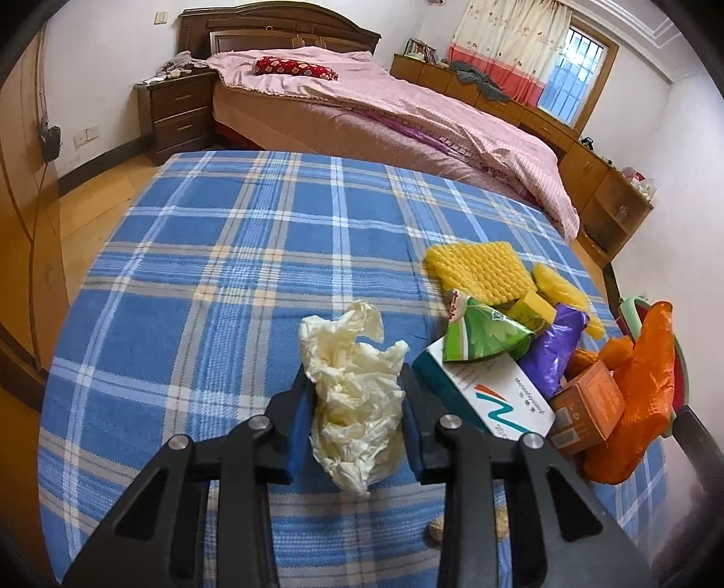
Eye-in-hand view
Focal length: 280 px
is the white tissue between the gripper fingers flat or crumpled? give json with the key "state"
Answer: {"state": "crumpled"}
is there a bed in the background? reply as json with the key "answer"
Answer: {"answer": "yes"}
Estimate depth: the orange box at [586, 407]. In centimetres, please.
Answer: I'd say 10.9 cm.
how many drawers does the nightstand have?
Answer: two drawers
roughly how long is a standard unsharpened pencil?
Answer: about 19 cm
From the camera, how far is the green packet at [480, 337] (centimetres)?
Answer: About 13.4 cm.
